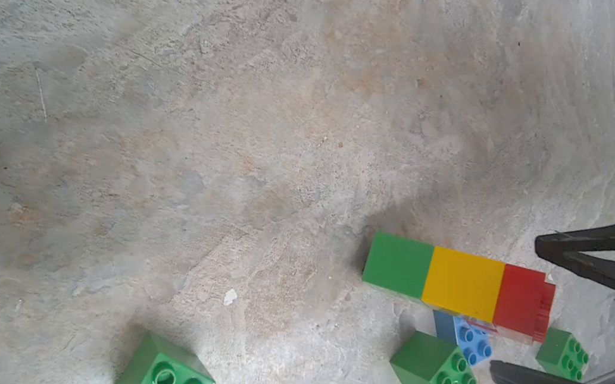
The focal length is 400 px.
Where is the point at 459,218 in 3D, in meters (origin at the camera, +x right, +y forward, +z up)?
(0.117, 0.311, -0.020)

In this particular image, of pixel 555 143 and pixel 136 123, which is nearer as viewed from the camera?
pixel 136 123

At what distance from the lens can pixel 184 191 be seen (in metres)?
0.213

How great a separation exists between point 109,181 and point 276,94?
0.341 ft

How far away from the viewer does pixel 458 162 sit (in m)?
0.312

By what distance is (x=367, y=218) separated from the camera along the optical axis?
269mm

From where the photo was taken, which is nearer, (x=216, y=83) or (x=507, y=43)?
(x=216, y=83)

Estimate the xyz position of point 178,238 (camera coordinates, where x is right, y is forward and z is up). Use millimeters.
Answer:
(-69, 211, -23)

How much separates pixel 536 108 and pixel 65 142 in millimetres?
367

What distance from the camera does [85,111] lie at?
19.3 cm

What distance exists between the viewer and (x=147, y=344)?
0.188 m

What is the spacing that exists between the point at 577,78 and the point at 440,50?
0.185 m

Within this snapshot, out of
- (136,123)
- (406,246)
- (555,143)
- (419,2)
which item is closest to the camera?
(136,123)

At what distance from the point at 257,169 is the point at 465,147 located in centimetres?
17.6

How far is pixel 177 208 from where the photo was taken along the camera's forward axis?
8.32 inches

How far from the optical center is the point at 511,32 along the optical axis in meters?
0.349

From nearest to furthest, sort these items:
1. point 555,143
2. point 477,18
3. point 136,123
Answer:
point 136,123 → point 477,18 → point 555,143

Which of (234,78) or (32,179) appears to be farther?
(234,78)

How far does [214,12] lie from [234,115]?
55 millimetres

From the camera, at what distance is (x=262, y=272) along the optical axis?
0.762ft

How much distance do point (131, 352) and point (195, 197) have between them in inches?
3.14

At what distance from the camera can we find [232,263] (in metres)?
0.224

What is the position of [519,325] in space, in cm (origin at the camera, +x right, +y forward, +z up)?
(10.9, 20.7, -6.5)
